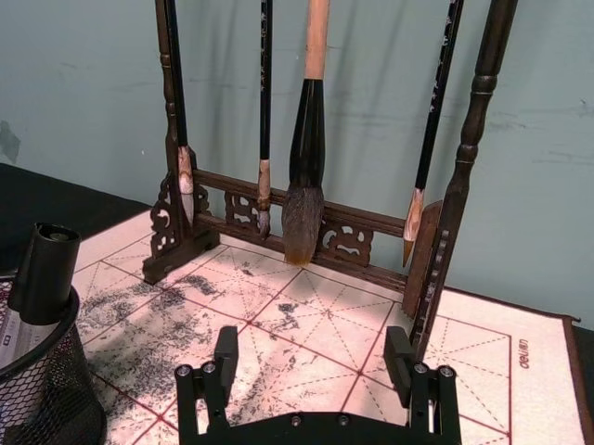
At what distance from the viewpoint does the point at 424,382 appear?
132mm

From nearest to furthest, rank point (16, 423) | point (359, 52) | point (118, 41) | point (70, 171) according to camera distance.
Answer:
point (16, 423) → point (359, 52) → point (118, 41) → point (70, 171)

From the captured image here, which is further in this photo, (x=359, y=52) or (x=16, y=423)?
(x=359, y=52)

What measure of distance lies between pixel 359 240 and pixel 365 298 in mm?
86

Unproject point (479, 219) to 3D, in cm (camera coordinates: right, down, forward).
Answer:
(17.3, -0.3, 34.1)

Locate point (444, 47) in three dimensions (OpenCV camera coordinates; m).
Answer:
(0.082, -0.097, 0.200)

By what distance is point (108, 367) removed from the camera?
0.27 meters

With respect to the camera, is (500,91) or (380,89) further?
(380,89)

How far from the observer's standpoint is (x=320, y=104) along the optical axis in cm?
24.5

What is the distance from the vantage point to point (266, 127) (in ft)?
0.91

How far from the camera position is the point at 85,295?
34.3 centimetres

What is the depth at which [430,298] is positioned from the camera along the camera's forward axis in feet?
0.82

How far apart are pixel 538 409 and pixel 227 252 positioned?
1.021 feet

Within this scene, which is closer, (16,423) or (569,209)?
(16,423)

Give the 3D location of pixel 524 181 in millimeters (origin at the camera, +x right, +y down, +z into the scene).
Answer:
(199, -36, 313)

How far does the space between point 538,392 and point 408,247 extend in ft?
0.46

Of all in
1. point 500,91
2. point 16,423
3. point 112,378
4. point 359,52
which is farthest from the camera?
point 359,52

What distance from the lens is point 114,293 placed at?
34.6 cm

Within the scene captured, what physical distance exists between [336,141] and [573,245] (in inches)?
9.12

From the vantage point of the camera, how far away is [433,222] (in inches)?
9.70

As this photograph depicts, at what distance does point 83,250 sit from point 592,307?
517 mm

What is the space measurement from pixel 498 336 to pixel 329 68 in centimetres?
28.6

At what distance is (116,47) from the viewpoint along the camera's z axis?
1.544 ft
